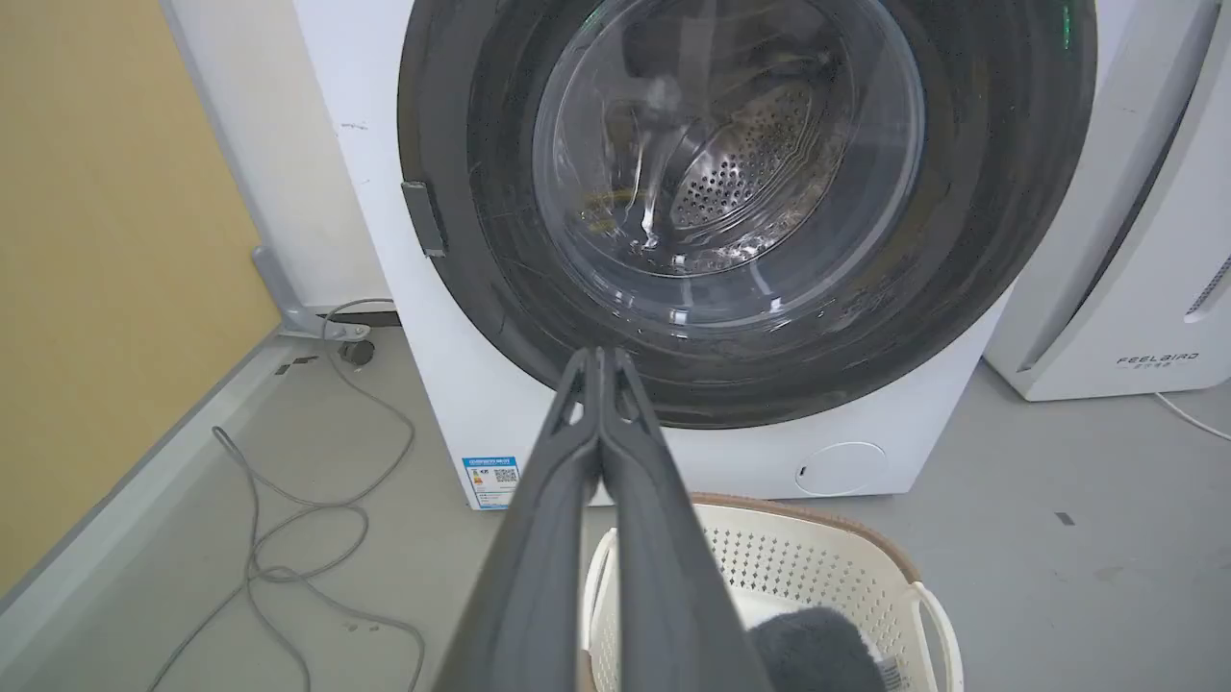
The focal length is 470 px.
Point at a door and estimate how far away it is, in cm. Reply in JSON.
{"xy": [981, 241], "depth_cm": 35.6}
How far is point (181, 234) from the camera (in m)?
0.800
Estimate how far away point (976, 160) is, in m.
0.333
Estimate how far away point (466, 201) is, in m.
0.381
